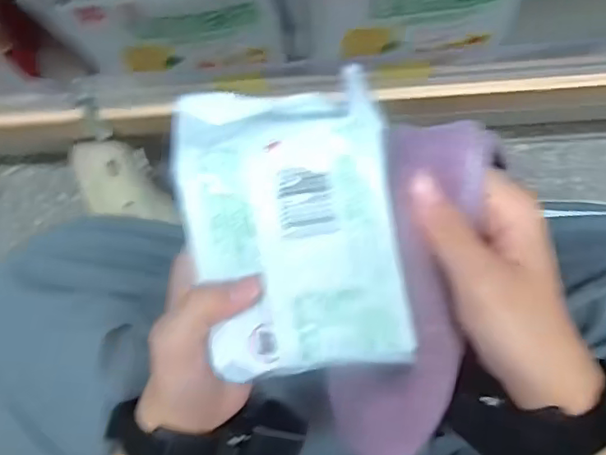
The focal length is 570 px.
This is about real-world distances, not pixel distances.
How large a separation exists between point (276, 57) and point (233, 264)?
0.591 ft

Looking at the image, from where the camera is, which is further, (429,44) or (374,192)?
(429,44)

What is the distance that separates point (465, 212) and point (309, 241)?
7.1 centimetres

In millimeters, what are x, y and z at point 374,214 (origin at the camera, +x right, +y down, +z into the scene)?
(31, -6, 250)

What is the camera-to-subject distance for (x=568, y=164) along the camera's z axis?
53.9 cm

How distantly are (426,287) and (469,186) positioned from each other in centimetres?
5.0

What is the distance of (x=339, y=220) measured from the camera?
0.25 meters

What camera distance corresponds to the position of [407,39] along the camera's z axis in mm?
353

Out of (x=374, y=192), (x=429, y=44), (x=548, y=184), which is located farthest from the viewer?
(x=548, y=184)

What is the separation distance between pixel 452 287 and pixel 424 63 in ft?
0.58

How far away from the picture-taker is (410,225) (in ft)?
0.85

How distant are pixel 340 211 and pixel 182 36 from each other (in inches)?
6.86

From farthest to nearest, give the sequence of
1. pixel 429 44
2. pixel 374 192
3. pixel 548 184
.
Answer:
pixel 548 184, pixel 429 44, pixel 374 192

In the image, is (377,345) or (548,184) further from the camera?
(548,184)

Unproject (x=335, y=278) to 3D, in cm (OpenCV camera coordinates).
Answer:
(1.5, 2.3, 25.4)

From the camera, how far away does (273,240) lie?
0.839ft

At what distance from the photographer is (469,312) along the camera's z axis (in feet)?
0.83

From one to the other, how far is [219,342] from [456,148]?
0.14m

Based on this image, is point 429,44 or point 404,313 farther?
point 429,44

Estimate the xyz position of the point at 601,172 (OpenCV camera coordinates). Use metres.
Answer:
(0.280, -0.051, 0.533)

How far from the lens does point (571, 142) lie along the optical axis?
542mm

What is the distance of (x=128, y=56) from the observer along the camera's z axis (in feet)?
1.19

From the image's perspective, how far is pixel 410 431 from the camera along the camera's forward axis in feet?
0.94
